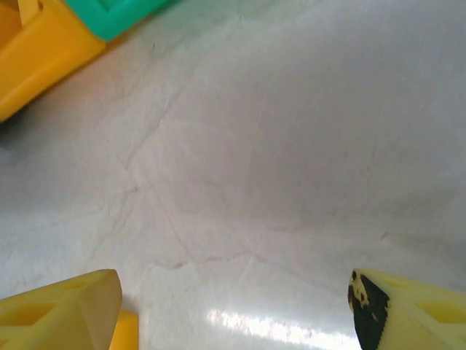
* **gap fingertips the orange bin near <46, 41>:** 15.9 cm
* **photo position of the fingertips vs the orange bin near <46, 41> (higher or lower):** lower
